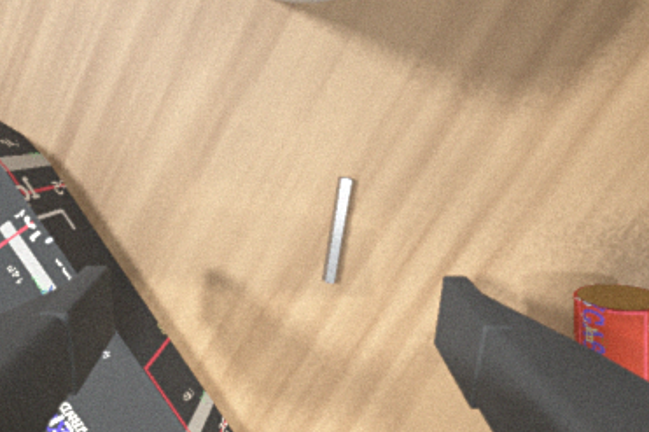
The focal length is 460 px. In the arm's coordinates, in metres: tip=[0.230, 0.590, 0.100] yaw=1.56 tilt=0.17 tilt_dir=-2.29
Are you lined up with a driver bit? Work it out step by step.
Driver bit: at (338, 229)
Going straight down, the gripper lands at: (286, 269)
Offset right in the picture ≈ 0.017 m
Offset up in the picture ≈ 0.015 m
Picture right, in the arm's axes = (cos(yaw), sin(yaw)) = (cos(1.56), sin(1.56)) = (0.011, 1.000)
Picture up, in the arm's axes = (-sin(yaw), cos(yaw)) = (-1.000, 0.011)
Move = offset right × picture right + offset up × picture up = 0.017 × (0.011, 1.000) + 0.015 × (-1.000, 0.011) = (-0.015, 0.017) m
Target = tip + move = (0.230, 0.590) + (-0.015, 0.017) = (0.215, 0.607) m
Distance to move = √((-0.015)² + 0.017²) = 0.023 m
Lined up (within 0.02 m)? 0.023 ≥ 0.02, so no
